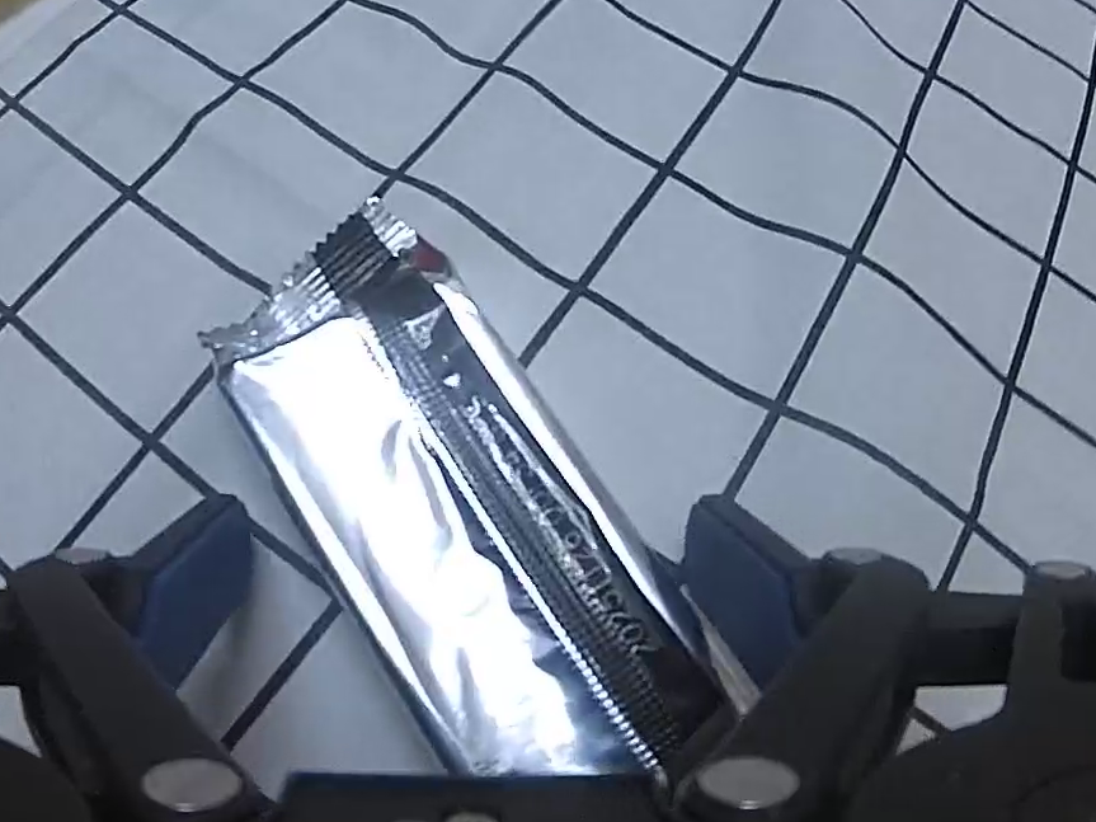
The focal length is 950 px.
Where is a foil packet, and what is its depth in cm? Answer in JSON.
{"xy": [526, 623], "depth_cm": 13.8}
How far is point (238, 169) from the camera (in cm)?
20.2
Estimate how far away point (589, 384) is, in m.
0.181
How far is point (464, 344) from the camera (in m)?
0.163
